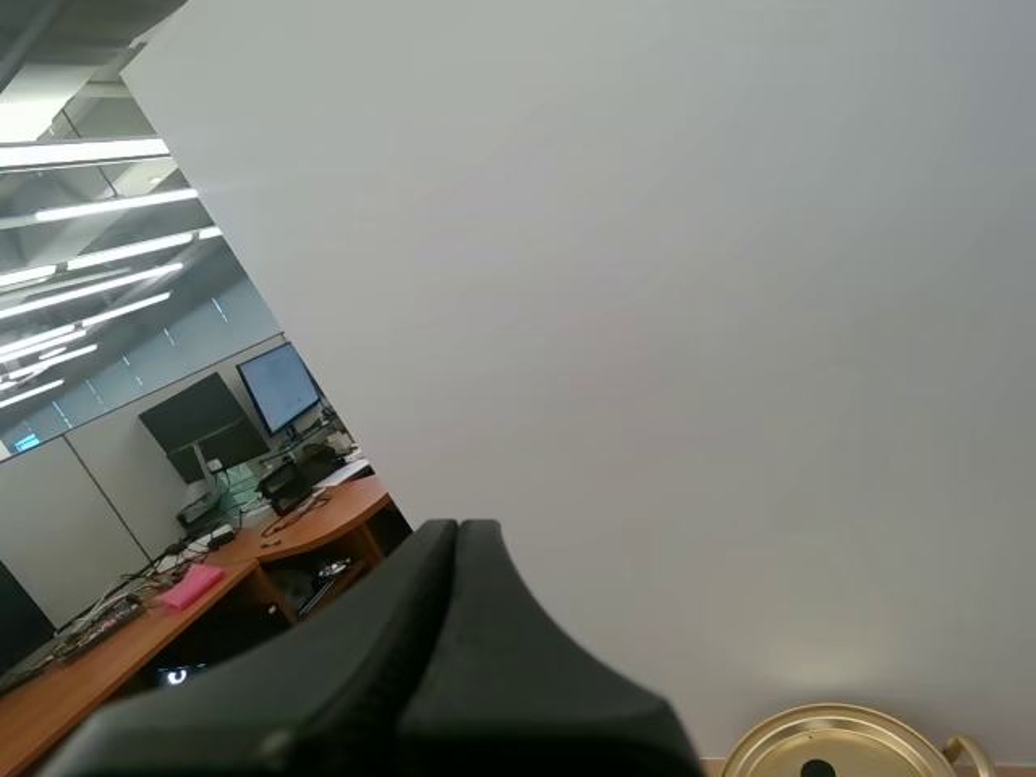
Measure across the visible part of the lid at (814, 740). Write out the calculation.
Physical size ≈ 13.1 cm
Opposite edges: (742, 740), (926, 740)
Size in pixels = 926 - 742 = 184 px
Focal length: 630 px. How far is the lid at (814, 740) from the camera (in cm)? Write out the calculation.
Depth = focal length * physical size / size in pixels = 630 * 13.1 / 184 = 44.9 cm
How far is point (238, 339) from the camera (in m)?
4.181
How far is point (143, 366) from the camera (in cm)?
395.7
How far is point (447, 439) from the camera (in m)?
0.558
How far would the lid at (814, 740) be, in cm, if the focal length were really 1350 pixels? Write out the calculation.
Depth = focal length * physical size / size in pixels = 1350 * 13.1 / 184 = 96.1 cm
